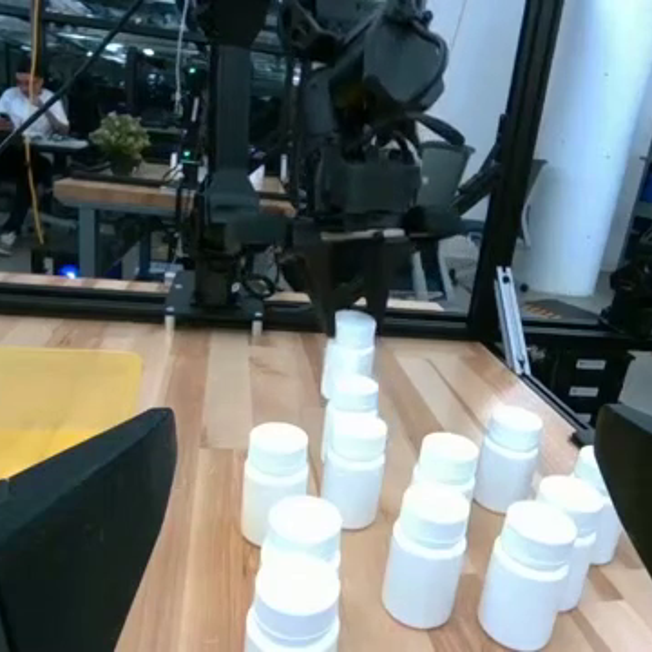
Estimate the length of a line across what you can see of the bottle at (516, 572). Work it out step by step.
True size ~ 3.7 cm
Edges: (490, 565), (563, 585)
Apparent size = sqrt((563 - 490)**2 + (585 - 565)**2) = 76 px
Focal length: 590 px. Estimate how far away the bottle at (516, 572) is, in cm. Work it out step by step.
Distance from the camera = focal length * true size / apparent size = 590 * 3.7 / 76 = 28.7 cm
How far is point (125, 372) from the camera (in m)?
0.463
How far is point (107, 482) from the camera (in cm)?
8.1
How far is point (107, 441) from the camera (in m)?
0.089
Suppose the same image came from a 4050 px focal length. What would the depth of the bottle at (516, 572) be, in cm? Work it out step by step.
Distance from the camera = focal length * true size / apparent size = 4050 * 3.7 / 76 = 197.2 cm
